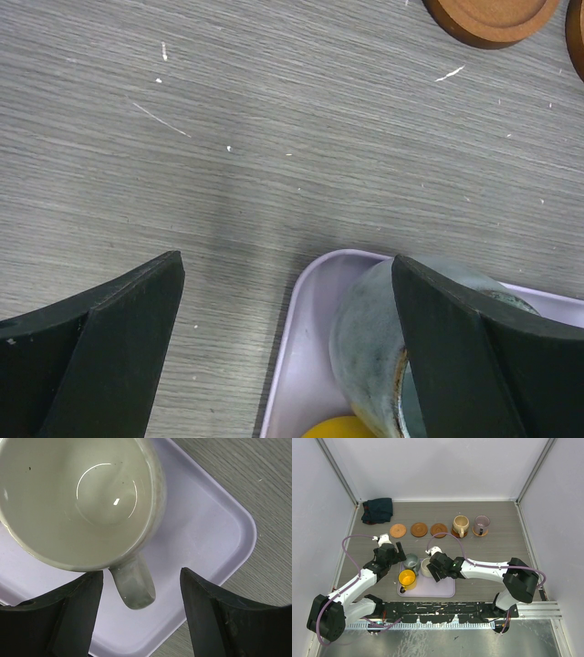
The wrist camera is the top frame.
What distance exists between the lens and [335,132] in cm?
22.7

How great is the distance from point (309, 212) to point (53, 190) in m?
0.146

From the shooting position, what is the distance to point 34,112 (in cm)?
19.5

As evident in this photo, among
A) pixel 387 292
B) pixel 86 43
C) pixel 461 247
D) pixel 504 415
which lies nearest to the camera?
pixel 504 415

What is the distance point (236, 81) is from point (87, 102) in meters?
0.086

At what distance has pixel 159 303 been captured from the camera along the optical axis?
12.1 cm

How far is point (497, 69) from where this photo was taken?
25.0 cm

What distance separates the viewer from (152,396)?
4.59 inches

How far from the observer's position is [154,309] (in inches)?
4.60

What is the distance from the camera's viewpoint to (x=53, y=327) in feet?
0.233

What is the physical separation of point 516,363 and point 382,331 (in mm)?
86

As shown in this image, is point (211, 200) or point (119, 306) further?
point (211, 200)

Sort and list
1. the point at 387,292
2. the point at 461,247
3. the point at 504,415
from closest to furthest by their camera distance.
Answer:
the point at 504,415, the point at 387,292, the point at 461,247

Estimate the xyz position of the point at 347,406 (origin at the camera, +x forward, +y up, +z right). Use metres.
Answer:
(0.224, -0.117, 0.034)

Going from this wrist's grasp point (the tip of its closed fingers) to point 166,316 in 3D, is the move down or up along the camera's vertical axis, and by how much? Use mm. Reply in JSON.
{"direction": "down", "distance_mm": 18}

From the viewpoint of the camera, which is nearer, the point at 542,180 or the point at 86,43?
the point at 86,43

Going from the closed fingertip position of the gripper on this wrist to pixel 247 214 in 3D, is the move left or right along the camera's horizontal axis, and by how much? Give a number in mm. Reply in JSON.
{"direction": "left", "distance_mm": 25}

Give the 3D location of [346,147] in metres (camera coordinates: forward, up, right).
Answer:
(0.229, 0.046, 0.034)

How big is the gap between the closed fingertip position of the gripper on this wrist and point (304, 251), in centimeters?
7.4

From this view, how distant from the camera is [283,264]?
0.221 metres

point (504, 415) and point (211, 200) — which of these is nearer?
point (504, 415)

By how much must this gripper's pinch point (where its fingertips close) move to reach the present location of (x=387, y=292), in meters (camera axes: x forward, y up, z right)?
(0.016, -0.016, 0.046)

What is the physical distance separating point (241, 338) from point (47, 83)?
0.182 meters

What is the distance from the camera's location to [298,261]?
222 millimetres

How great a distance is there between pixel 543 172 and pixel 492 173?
1.68 inches

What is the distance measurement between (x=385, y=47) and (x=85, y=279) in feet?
0.764

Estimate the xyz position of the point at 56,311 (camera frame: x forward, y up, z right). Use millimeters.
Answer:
(84, -22, -56)
